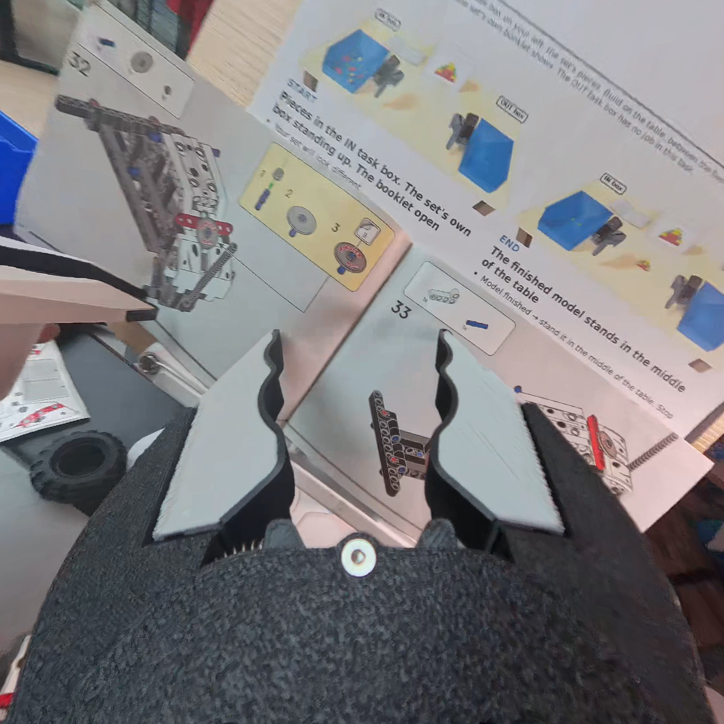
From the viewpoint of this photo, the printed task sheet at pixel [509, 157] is 14.7 centimeters away.
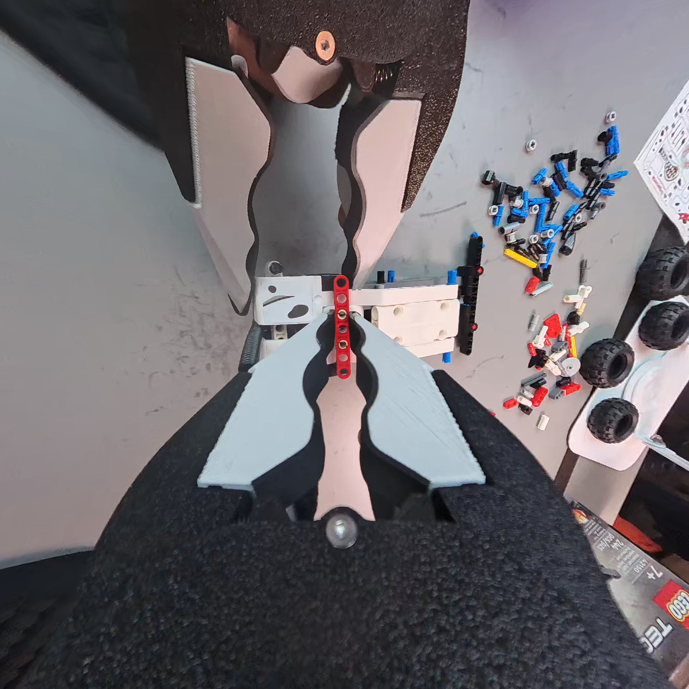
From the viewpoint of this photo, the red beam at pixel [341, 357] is 15.5 centimeters away.
